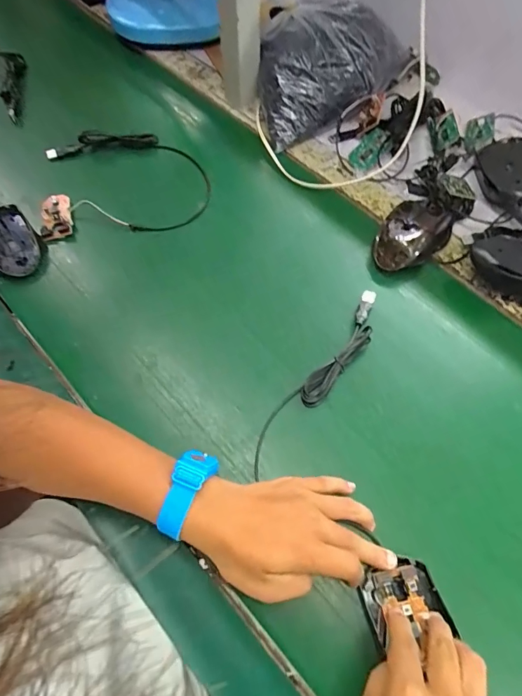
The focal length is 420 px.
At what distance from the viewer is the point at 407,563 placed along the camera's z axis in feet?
1.150

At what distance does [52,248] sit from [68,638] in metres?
0.435

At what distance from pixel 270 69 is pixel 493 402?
1.636ft

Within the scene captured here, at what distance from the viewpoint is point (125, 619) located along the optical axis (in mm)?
436

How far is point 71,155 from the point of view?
59.2 cm

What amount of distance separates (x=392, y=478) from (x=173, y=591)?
21.8 cm

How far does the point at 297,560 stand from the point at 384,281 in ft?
1.061

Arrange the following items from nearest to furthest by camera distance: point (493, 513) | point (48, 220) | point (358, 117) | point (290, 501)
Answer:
point (290, 501) < point (493, 513) < point (48, 220) < point (358, 117)

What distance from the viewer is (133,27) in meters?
0.635

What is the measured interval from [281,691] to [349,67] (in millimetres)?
696

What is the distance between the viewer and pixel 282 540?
309 millimetres

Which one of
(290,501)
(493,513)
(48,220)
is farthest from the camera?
(48,220)

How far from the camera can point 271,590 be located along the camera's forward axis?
0.984ft

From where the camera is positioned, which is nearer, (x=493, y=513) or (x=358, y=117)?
(x=493, y=513)

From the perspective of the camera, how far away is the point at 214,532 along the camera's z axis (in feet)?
1.023

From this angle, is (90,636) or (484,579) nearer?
(484,579)

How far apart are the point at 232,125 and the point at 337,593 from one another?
2.000 ft

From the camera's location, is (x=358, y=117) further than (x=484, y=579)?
Yes

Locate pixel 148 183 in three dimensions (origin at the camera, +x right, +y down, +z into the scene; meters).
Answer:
(-0.173, -0.252, 0.640)

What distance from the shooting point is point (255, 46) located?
562mm

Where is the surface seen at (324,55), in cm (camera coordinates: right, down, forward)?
(8.5, -39.2, 55.8)

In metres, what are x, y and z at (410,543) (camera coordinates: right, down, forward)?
(0.135, 0.177, 0.377)

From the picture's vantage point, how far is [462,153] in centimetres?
58.0
